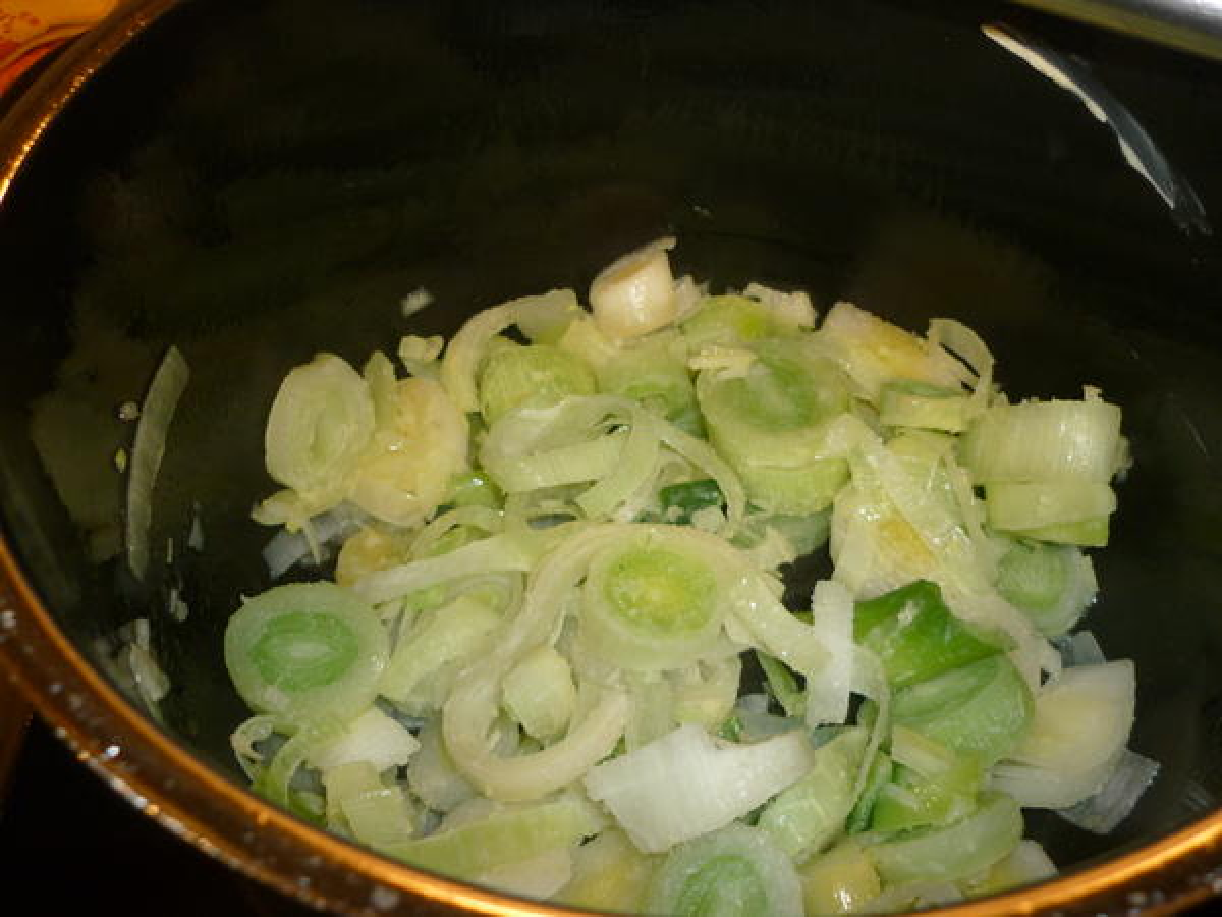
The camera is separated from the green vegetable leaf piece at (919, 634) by 34.5 cm.
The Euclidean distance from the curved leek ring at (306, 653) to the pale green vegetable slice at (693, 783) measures 7.0 cm.
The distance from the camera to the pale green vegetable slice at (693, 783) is 32.6 cm.
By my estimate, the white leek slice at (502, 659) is 34.1 cm from the camera.
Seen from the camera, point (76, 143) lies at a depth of 31.4 cm.
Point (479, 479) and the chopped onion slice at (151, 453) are 6.1 cm apart.
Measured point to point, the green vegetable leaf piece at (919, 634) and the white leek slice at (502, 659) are 7.1 cm apart.
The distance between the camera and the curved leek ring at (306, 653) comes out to 34.5 cm.
